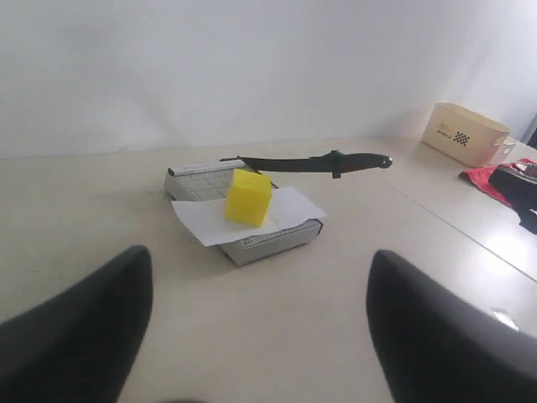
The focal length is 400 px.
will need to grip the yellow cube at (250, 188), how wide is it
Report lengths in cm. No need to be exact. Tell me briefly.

The width of the yellow cube at (250, 188) is 7 cm.

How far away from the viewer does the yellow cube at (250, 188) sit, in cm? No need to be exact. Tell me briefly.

The yellow cube at (250, 188) has a depth from the camera of 61 cm.

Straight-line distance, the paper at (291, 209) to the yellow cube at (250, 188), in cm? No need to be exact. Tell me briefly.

The paper at (291, 209) and the yellow cube at (250, 188) are 13 cm apart.

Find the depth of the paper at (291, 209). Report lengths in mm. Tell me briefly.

The range from the camera to the paper at (291, 209) is 711 mm.

